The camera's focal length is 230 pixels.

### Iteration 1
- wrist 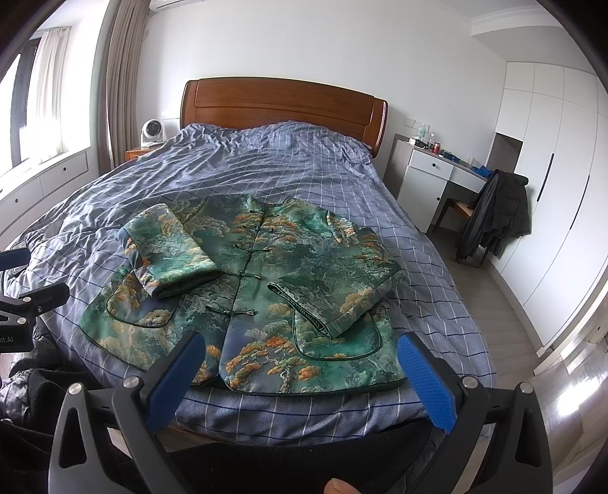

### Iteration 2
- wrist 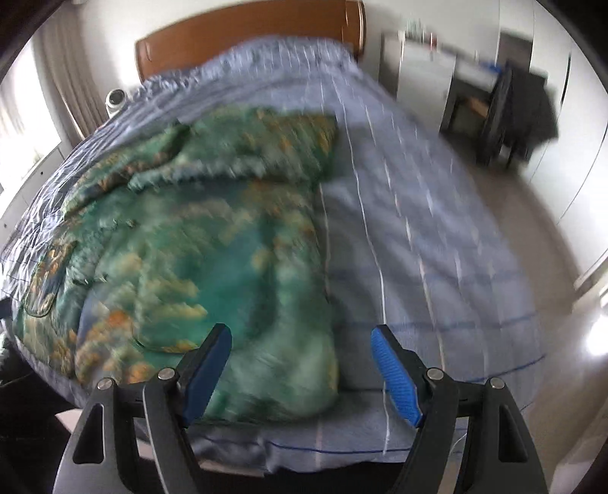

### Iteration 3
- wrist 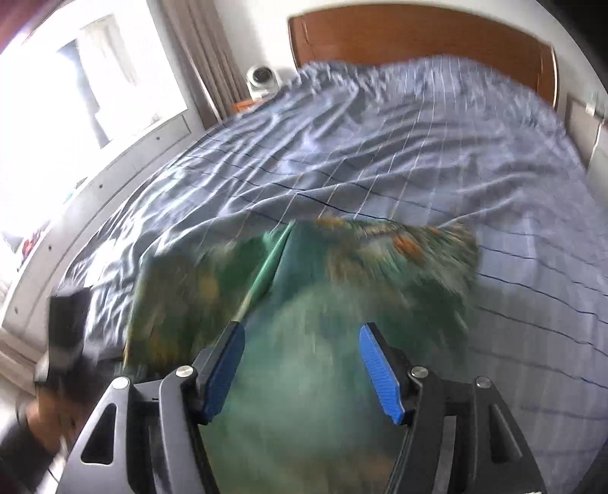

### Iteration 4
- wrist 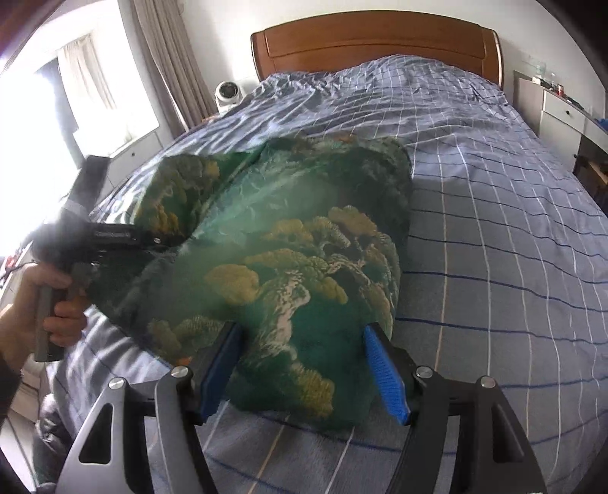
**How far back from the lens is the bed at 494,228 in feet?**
about 0.6 feet

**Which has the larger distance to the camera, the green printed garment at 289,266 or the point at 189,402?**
the green printed garment at 289,266

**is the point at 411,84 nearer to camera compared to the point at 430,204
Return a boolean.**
false

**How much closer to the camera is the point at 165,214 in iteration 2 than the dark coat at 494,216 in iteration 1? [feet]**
3.6 feet

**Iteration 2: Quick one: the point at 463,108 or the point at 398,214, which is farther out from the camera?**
the point at 463,108

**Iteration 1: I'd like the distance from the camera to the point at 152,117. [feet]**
about 5.7 feet

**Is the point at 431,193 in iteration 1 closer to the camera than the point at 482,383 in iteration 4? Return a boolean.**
false

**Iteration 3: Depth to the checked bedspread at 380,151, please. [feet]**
about 1.4 feet

